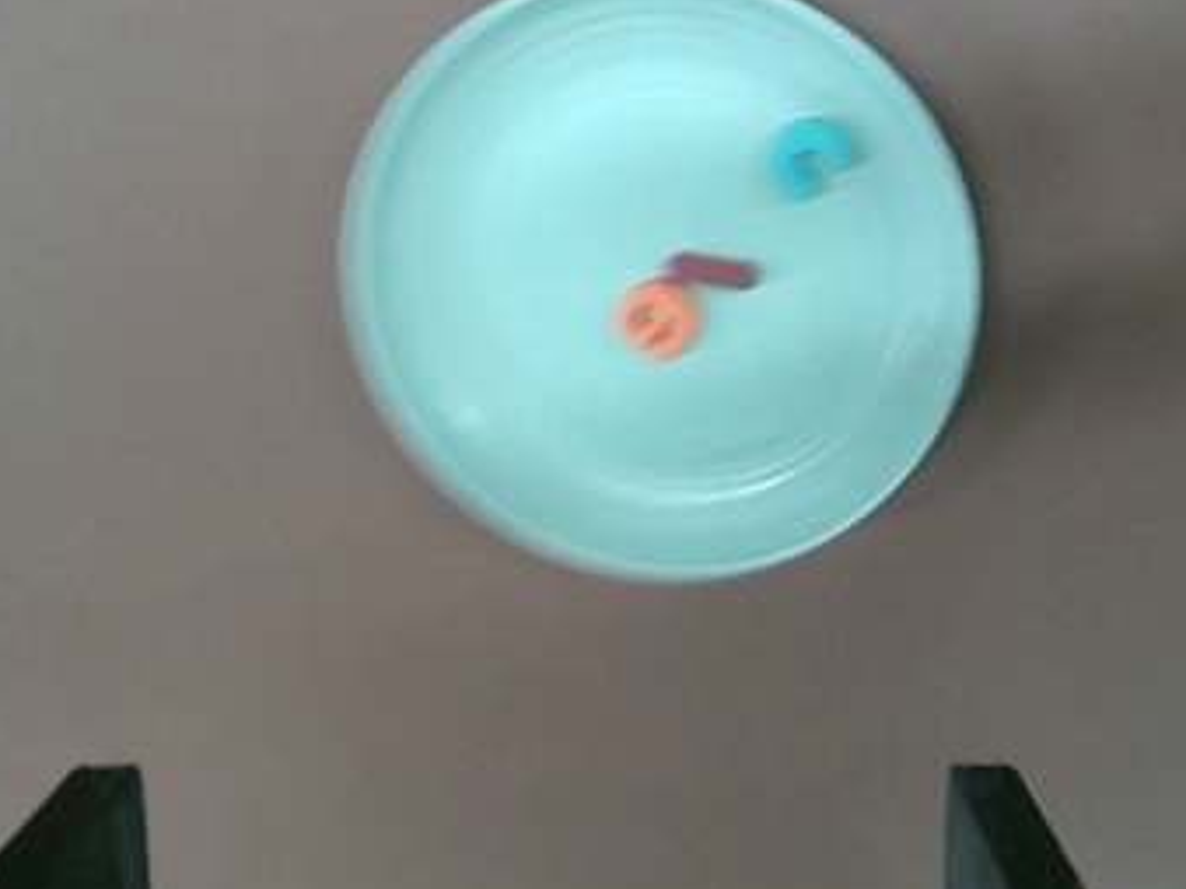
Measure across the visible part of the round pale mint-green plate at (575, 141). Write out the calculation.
Actual size ≈ 19.9 cm
Opposite edges: (341, 273), (977, 273)
Apparent size = 977 − 341 = 636 px
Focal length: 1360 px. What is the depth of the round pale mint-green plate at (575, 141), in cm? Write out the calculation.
Depth = focal length × actual size / apparent size = 1360 × 19.9 / 636 = 42.6 cm
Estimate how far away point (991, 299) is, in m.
0.43
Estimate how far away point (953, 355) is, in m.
0.41
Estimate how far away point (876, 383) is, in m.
0.43
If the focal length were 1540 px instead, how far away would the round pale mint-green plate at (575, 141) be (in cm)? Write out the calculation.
Depth = focal length × actual size / apparent size = 1540 × 19.9 / 636 = 48.2 cm
